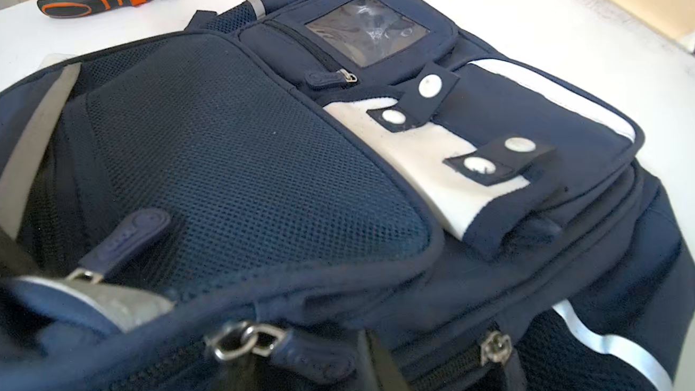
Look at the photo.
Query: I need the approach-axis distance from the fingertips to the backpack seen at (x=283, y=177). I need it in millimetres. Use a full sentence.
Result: The forward offset of the backpack seen at (x=283, y=177) from the gripper's fingertips along the gripper's pointing direction is 76 millimetres.
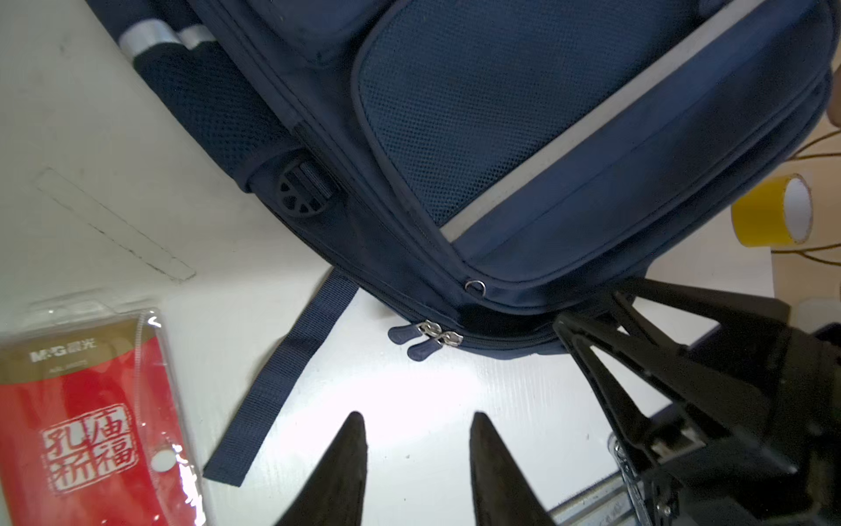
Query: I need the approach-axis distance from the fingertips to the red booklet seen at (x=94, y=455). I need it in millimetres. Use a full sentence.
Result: The forward offset of the red booklet seen at (x=94, y=455) from the gripper's fingertips along the gripper's pointing direction is 39 millimetres.
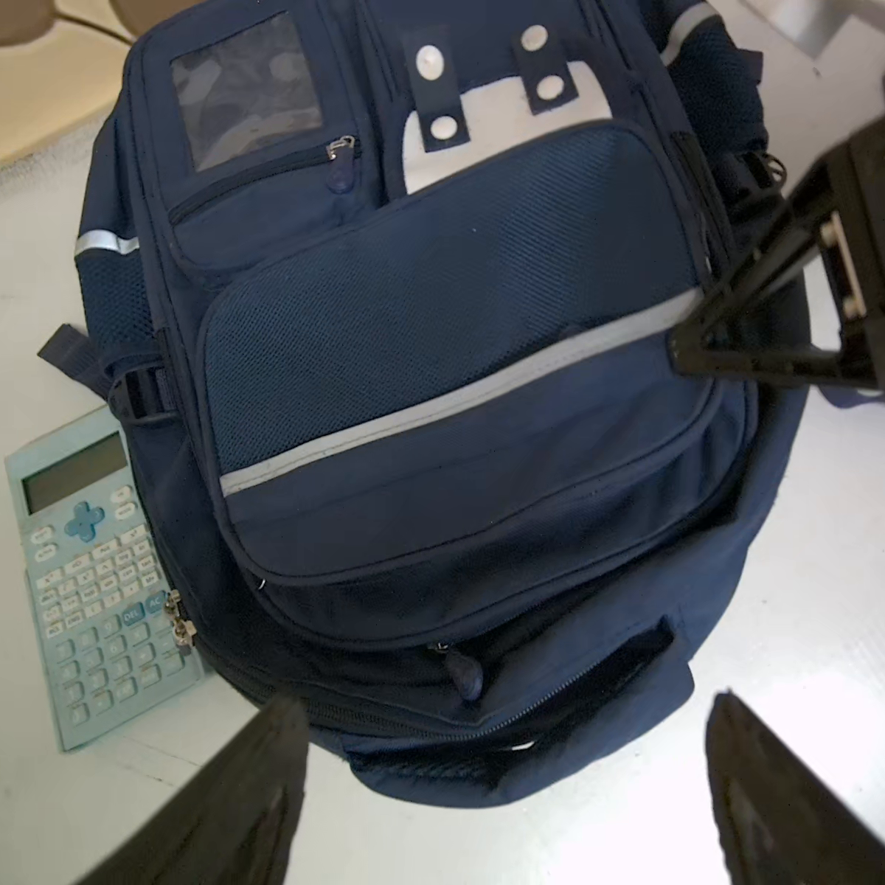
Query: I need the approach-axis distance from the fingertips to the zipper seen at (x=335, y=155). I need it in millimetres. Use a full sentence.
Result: The forward offset of the zipper seen at (x=335, y=155) from the gripper's fingertips along the gripper's pointing direction is 220 millimetres.
